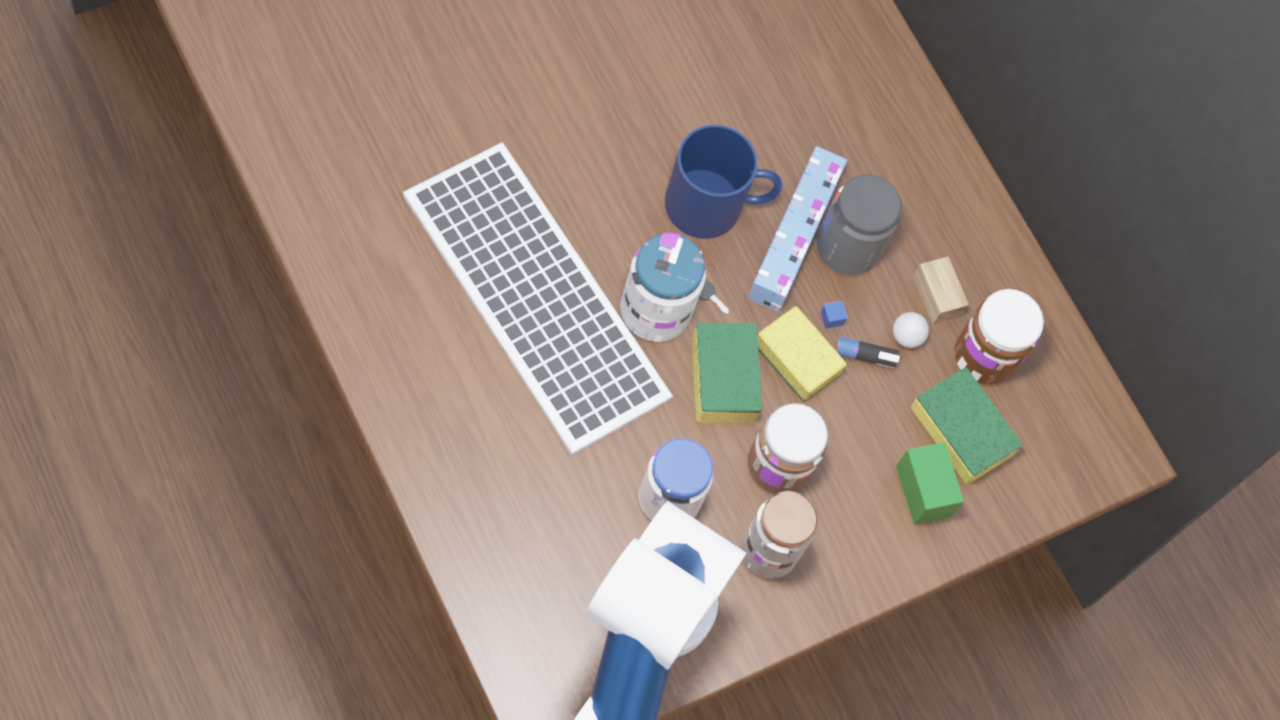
Camera-to-sponge at (966, 425) range? Reply in plain English.

The sponge at (966, 425) sits about 2.29 m away.

Compute the depth of the jar at (859, 224) in camera coordinates. Reply in plain English.

2.27 m from the camera.

Work out how far the block at (940, 290) is from the camera's viewpoint. Reply in plain English.

That's 2.35 m.

Find how much deeper the spot at (776, 673) is than the spot at (761, 467) in this image. Reply in plain English.

It's 0.79 m farther away.

